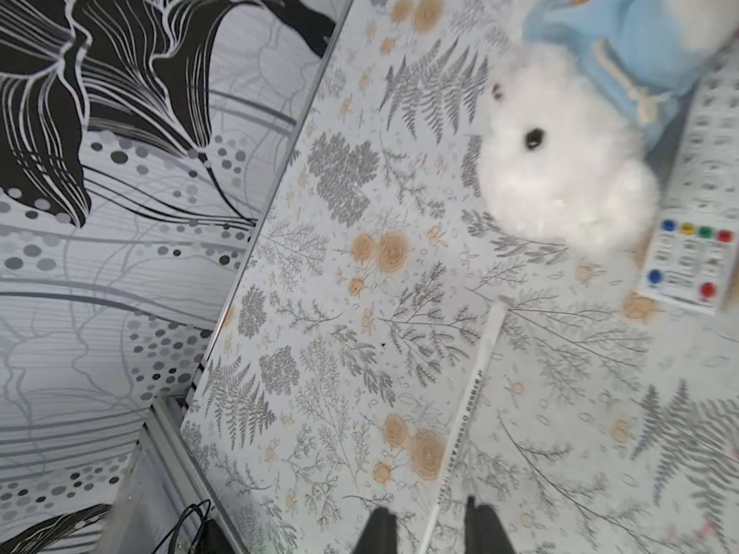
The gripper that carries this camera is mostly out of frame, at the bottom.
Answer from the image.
Left or right of the gripper: the white plush toy near column 611, row 50?
right

Which direction, up or down in its own view, must the hand go to point right at the white plush toy near column 611, row 50?
up

